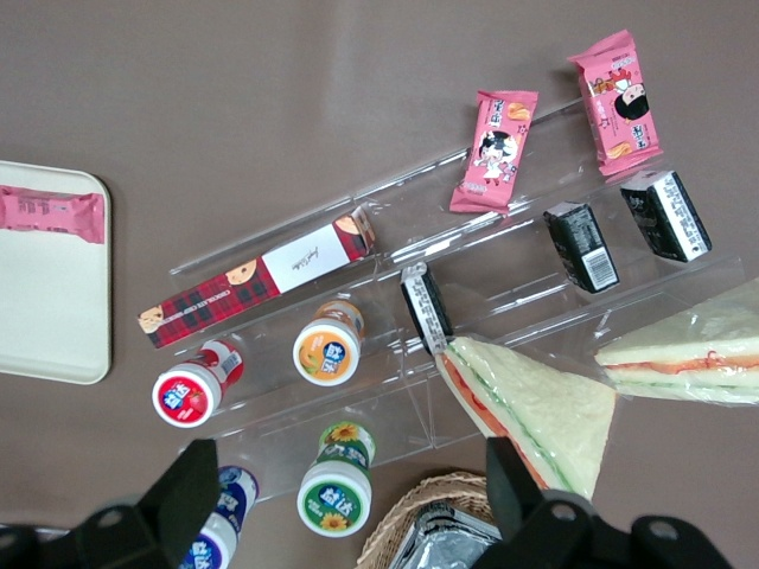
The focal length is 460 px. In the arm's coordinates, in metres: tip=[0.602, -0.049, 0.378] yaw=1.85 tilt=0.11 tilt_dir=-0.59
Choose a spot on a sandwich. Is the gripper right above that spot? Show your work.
Sandwich: at (554, 414)
Spot straight below the gripper: (404, 267)
Error right in the picture ≈ 0.118 m
Error up in the picture ≈ -0.079 m
Picture right, in the arm's axes = (cos(yaw), sin(yaw)) = (cos(1.85), sin(1.85)) = (-0.276, 0.961)
Picture up, in the arm's axes = (-sin(yaw), cos(yaw)) = (-0.961, -0.276)
Move = error right · picture right + error up · picture up = 0.118 · (-0.276, 0.961) + (-0.079) · (-0.961, -0.276) = (0.043, 0.135) m
Target = tip + move = (0.602, -0.049) + (0.043, 0.135) = (0.645, 0.086) m
Distance to move = √(0.043² + 0.135²) = 0.142 m
Lined up (within 0.02 m)? 0.142 ≥ 0.02, so no
